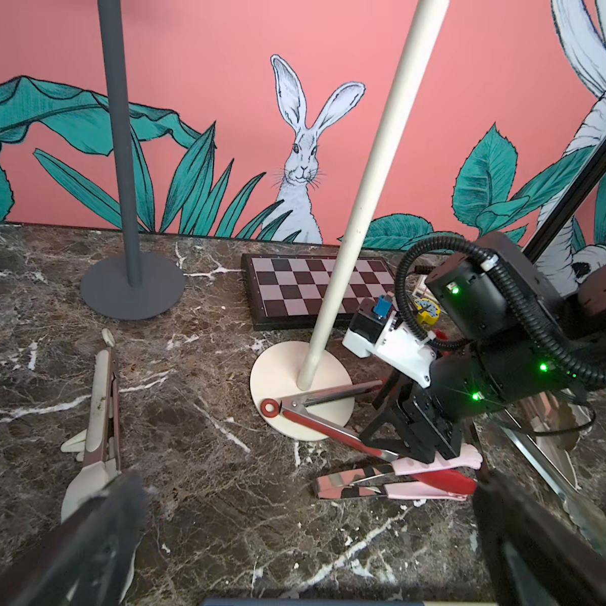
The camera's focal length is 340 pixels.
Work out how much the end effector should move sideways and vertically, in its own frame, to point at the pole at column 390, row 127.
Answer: right: 6.5 centimetres and up: 7.7 centimetres
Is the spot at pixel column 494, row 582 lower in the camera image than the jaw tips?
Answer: yes
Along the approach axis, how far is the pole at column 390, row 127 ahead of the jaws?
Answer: 21.4 centimetres
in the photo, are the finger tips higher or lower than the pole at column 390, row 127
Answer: lower
